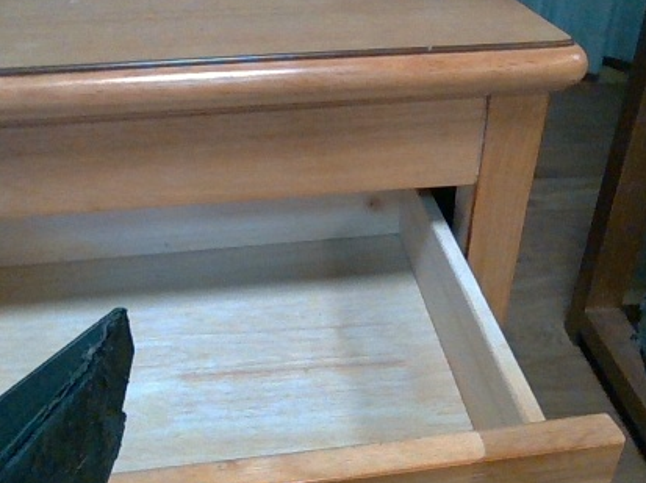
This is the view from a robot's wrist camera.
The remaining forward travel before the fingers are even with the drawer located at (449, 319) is 0.22 meters.
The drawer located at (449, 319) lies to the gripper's right.
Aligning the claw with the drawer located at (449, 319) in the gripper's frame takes 0.07 meters right and 0.20 meters down.
